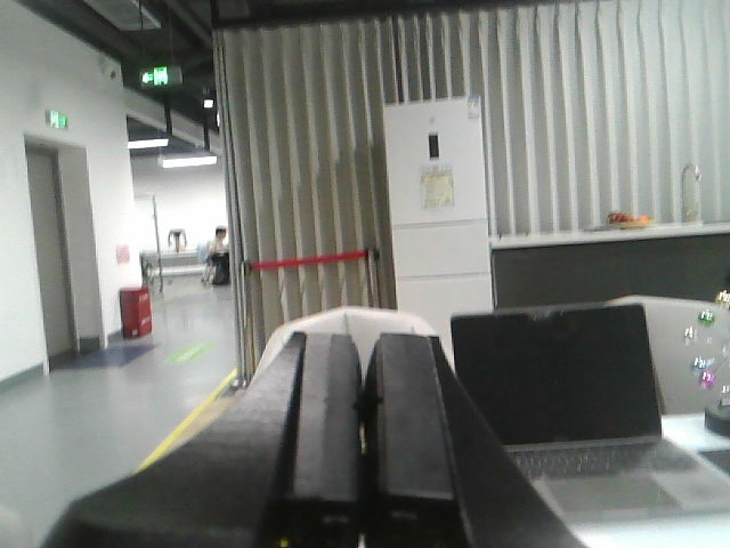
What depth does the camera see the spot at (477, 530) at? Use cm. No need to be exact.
7 cm
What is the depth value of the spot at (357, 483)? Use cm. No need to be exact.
8 cm
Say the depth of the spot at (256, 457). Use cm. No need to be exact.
7 cm
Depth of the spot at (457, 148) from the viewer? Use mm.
3402 mm
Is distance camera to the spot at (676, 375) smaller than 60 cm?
No
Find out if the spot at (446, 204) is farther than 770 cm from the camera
No
